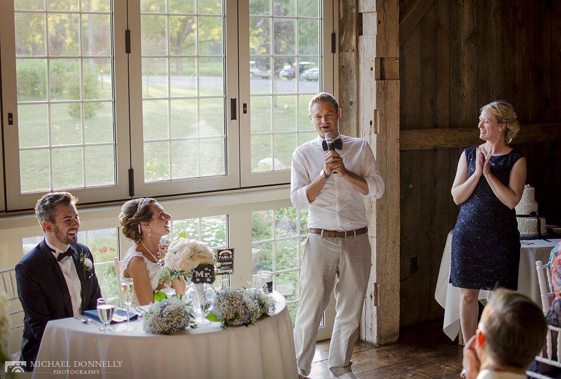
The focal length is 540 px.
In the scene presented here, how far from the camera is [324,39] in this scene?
4.17m

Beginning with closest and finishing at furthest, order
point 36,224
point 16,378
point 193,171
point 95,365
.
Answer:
point 16,378 < point 95,365 < point 36,224 < point 193,171

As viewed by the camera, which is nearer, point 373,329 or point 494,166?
point 494,166

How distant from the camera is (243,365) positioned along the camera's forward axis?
2344 millimetres

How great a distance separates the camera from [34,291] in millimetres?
2604

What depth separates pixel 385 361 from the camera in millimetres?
3877

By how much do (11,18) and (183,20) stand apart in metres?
1.04

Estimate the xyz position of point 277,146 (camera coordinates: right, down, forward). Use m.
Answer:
(-0.02, -0.33, 4.10)

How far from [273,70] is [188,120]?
0.76 m

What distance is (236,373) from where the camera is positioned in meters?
2.32

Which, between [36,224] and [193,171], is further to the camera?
[193,171]

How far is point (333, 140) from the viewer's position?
337cm

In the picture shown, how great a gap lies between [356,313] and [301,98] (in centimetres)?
169

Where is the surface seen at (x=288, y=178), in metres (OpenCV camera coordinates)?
(0.06, -0.08, 4.15)

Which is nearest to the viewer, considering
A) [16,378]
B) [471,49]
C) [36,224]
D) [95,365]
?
[16,378]

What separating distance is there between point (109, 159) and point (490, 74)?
132 inches

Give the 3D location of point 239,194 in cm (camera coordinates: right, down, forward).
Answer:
(-29, 4, 389)

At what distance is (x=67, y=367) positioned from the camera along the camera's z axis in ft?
7.45

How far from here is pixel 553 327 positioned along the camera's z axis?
2.16 meters

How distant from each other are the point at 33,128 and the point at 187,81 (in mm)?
1023

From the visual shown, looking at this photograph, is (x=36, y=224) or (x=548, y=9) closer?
(x=36, y=224)

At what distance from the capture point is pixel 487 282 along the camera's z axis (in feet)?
11.1

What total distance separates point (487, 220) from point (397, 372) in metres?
1.21
